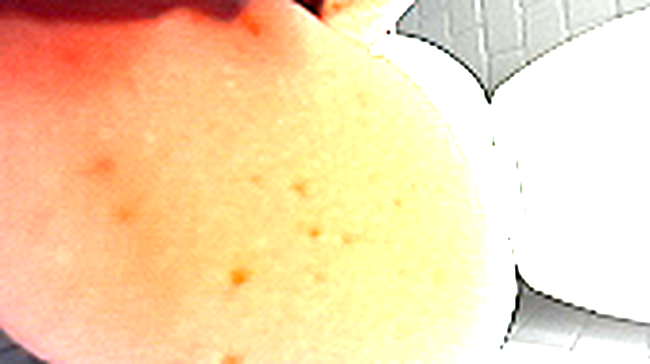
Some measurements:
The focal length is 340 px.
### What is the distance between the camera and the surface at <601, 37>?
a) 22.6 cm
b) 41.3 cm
b

